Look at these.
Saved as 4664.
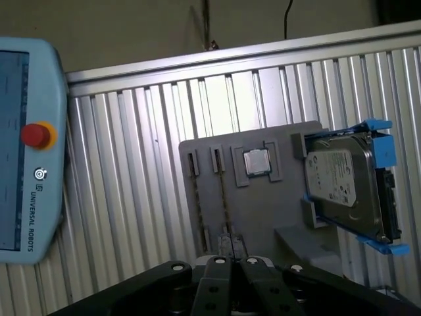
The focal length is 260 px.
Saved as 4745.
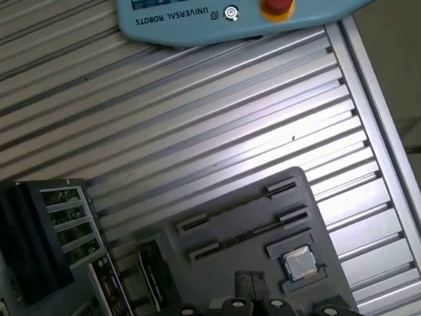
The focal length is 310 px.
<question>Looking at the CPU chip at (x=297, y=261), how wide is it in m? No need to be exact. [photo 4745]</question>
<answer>0.04 m</answer>
